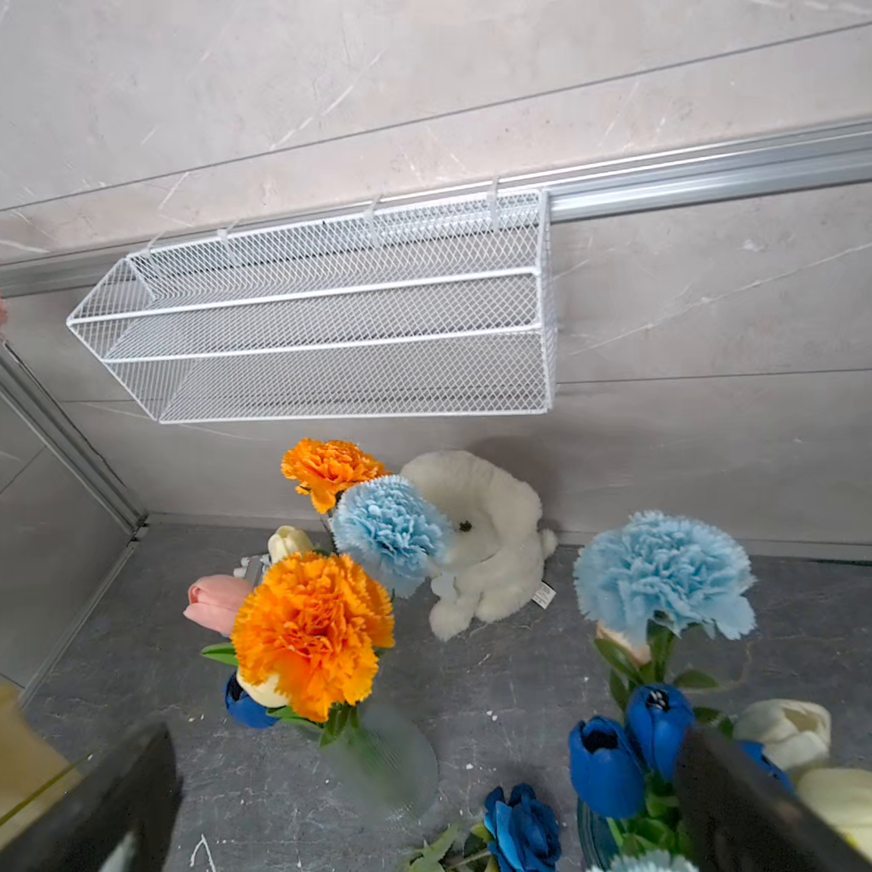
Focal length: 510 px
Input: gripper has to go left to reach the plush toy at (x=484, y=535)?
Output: no
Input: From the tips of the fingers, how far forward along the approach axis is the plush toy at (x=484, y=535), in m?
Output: 0.35 metres
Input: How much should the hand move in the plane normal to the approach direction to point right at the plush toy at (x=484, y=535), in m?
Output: 0.04 metres to the right; 0.20 metres down
